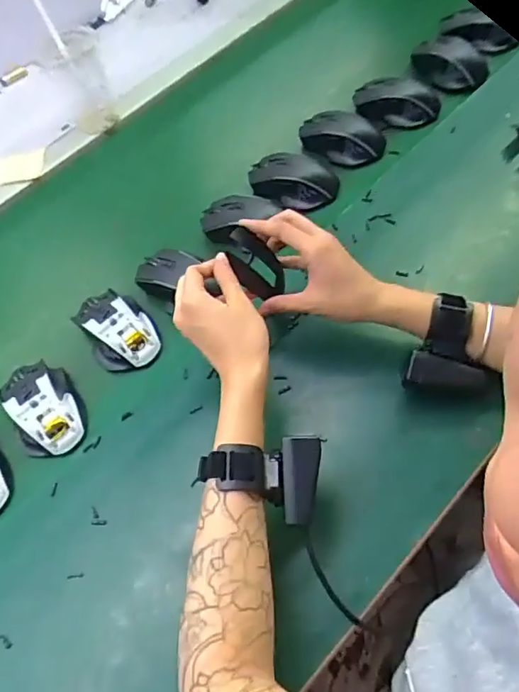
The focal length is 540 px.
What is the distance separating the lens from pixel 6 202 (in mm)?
792

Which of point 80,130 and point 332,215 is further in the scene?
point 80,130

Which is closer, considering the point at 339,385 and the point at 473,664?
the point at 473,664

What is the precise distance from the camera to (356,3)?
100.3 cm

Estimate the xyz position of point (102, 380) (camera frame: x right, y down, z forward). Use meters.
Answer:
(-0.173, 0.038, 0.590)

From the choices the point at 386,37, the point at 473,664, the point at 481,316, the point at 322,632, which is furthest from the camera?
the point at 386,37

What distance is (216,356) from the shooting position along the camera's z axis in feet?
1.477

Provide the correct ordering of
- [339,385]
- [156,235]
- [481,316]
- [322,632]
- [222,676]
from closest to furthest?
[222,676], [322,632], [481,316], [339,385], [156,235]

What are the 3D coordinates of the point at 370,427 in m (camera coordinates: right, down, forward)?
(0.107, 0.078, 0.514)

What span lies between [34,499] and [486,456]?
0.432 m

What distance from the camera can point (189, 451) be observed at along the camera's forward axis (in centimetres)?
52.9

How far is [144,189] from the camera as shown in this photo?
36.92 inches

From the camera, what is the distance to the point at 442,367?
49.6cm

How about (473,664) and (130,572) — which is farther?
(130,572)

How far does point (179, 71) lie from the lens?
36.96 inches

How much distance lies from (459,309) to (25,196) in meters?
0.648

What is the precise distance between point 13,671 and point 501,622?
0.398 m

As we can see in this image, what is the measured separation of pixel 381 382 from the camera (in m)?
0.545

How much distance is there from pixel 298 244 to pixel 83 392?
0.280 metres

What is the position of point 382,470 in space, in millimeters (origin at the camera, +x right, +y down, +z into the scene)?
(115, 116, 499)

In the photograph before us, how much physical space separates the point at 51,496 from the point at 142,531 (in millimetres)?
103

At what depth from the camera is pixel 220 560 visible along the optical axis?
37.7 centimetres

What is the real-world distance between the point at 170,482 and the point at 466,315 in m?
0.321
